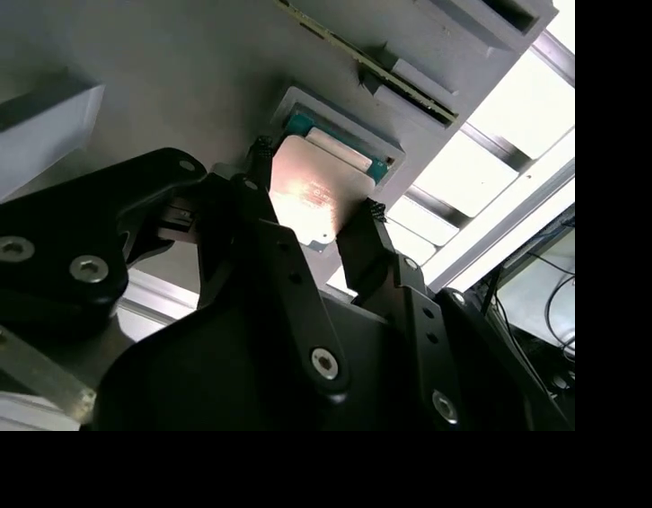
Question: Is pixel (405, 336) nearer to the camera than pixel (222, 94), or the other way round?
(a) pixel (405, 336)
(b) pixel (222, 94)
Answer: (a)

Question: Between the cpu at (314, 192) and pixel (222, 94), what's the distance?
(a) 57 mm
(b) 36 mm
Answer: (a)

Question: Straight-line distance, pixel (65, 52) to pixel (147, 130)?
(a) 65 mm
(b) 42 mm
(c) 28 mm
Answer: (b)

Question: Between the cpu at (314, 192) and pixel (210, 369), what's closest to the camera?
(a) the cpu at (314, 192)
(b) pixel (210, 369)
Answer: (b)

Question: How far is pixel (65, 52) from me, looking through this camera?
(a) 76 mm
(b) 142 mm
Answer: (b)

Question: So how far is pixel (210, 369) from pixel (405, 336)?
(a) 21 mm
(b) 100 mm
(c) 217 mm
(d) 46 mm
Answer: (d)

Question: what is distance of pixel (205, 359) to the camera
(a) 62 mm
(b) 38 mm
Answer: (a)

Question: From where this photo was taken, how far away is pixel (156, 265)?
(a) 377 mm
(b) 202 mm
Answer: (b)

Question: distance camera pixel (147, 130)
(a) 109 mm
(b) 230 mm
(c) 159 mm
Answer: (c)

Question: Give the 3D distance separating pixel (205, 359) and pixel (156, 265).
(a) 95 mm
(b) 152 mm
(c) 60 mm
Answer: (b)

